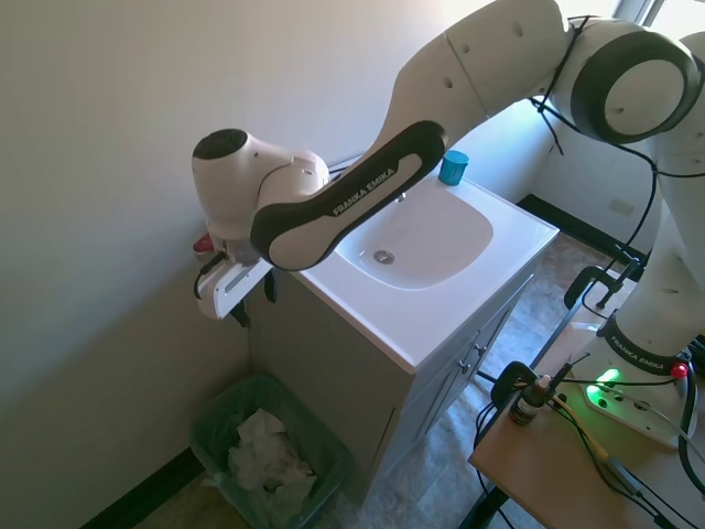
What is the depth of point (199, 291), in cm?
61.9
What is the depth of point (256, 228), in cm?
51.7
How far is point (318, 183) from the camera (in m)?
0.561
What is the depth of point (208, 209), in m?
0.576
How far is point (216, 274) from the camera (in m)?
0.626
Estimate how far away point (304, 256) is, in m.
0.520
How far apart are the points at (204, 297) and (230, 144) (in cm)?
22.5
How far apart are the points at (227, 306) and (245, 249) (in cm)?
10.5
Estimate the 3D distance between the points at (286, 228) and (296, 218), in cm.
1.6
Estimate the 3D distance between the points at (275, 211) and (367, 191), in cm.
10.9
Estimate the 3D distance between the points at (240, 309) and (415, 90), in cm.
43.9
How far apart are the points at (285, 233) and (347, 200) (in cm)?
8.1
